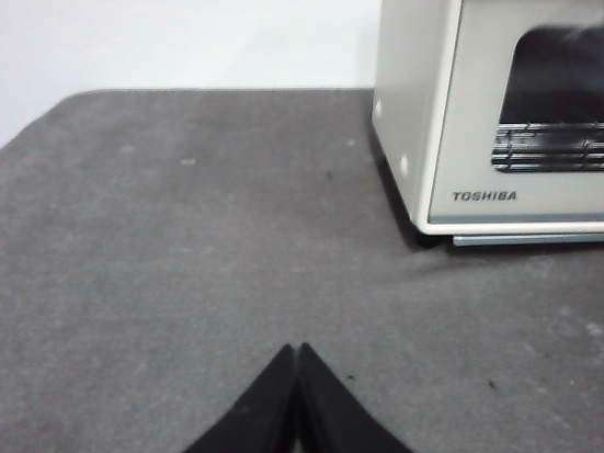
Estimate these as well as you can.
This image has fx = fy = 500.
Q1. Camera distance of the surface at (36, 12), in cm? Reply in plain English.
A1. Looking through the camera, the surface at (36, 12) is about 66.5 cm away.

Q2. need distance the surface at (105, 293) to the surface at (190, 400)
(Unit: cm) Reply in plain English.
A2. The surface at (105, 293) and the surface at (190, 400) are 11.6 cm apart.

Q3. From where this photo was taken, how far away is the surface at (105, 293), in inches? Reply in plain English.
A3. The surface at (105, 293) sits 13.2 in from the camera.

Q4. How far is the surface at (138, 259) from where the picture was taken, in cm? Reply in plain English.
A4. Looking through the camera, the surface at (138, 259) is about 37.0 cm away.

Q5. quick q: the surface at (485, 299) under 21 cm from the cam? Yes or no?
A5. No

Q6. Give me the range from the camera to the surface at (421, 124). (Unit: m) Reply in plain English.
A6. The depth of the surface at (421, 124) is 0.322 m.

